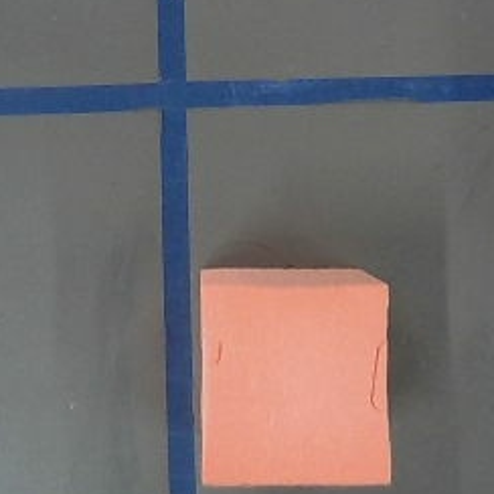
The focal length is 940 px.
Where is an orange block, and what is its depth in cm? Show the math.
Location: (292, 379)
Edge pixels: (201, 377), (387, 377)
Size in pixels = 387 - 201 = 186 px
True size ≈ 5.7 cm
Depth = focal length · true size / size in pixels = 940 · 5.7 / 186 = 28.8 cm
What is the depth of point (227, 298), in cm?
28.6
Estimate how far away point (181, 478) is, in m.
0.347
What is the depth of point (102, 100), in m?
0.341
